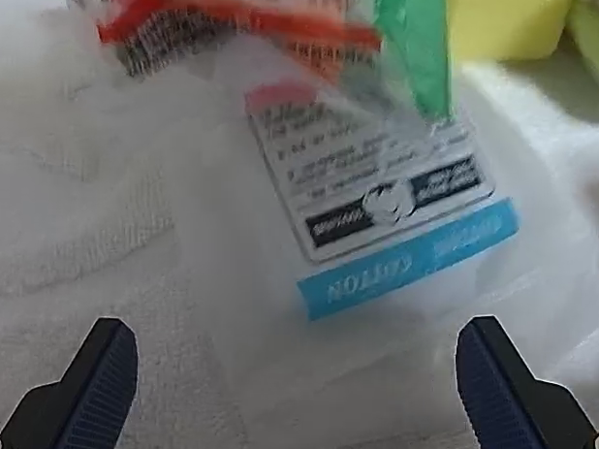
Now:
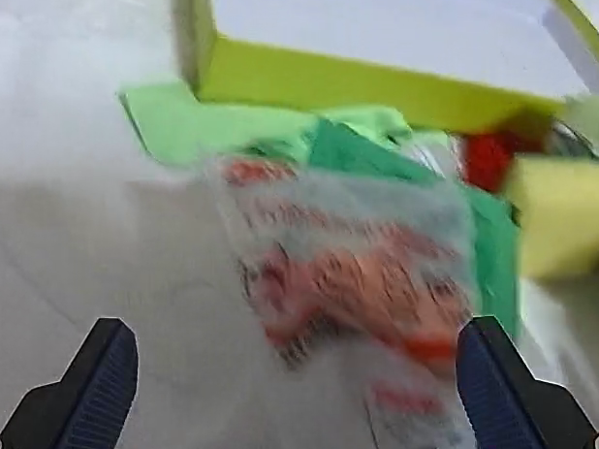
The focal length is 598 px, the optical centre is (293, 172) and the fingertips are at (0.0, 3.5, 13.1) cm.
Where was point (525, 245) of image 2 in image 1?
[457, 2]
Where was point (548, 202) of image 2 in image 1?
out of view
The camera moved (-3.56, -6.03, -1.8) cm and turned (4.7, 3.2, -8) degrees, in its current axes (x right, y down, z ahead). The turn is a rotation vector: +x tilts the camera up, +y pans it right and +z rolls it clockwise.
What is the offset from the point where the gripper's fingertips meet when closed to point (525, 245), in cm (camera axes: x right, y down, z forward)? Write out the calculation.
Match in image 1: (457, 2)
Lens distortion: large, but it has little effect on this depth
Corrected for the turn = (457, 2) rotated by (-4.7, -3.2, 8) degrees = (437, 77)
Disparity in y = 77 - 245 = -168 px
Pixels from centre = 77 - 172 = -95 px
Depth = (focal length · move down - pixels from centre · move ahead) / disparity = (598 · (-6.03) - (-95) · (-1.8)) / (-168) = (-3605.94 - 171) / (-168) = -3776.94 / (-168) = 22.5 cm
Right of the camera ≈ 9.3 cm
Down from the camera ≈ 2.9 cm
Offset = (right, down, depth) - fingertips = (9.3, 2.9, 22.5) - (0.0, 3.5, 13.1) = (9.3, -0.6, 9.4) cm
Is that point where the fingertips would close? no
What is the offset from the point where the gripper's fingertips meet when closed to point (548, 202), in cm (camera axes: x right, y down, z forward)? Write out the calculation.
Match in image 1: out of view, so can't triangulate
Estimated depth ≈ 20.4 cm
Right of the camera ≈ 9.3 cm
Down from the camera ≈ 1.1 cm
Offset = (right, down, depth) - fingertips = (9.3, 1.1, 20.4) - (0.0, 3.5, 13.1) = (9.3, -2.4, 7.3) cm
Is that point where the fingertips would close? no
